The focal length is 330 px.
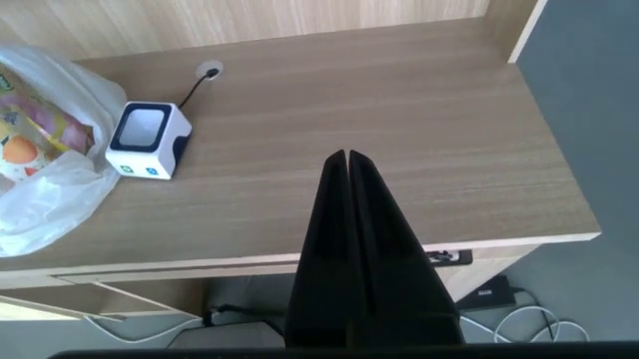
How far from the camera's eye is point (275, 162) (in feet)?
1.720

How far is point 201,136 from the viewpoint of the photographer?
57.1 centimetres

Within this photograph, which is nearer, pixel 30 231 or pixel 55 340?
pixel 30 231

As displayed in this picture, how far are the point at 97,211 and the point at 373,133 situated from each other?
460mm

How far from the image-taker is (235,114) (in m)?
0.590

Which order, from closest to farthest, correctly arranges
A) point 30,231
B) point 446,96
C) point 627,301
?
point 30,231, point 446,96, point 627,301

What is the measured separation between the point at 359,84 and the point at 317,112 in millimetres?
99

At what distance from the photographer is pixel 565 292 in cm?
103.3

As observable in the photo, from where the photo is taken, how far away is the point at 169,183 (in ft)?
1.724

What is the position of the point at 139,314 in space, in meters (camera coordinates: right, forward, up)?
(-0.615, 1.113, -0.468)

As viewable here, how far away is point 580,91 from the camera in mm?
1437

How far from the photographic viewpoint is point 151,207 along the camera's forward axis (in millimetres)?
505

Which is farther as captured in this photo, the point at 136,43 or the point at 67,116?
the point at 136,43

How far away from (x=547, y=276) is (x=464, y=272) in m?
0.662

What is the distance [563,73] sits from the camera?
1.502 m

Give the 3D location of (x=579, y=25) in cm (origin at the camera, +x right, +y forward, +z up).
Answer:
(135.0, 166.2, 79.5)

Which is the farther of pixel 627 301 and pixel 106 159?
pixel 627 301

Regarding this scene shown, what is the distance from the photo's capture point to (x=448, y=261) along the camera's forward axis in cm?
48.8

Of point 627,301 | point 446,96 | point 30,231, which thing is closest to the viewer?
point 30,231

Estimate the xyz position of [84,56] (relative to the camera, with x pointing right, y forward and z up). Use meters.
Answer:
(-0.517, 0.713, 0.272)

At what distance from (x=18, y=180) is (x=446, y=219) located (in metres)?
0.635

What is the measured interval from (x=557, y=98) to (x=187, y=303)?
1703mm

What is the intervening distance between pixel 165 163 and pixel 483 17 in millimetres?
661
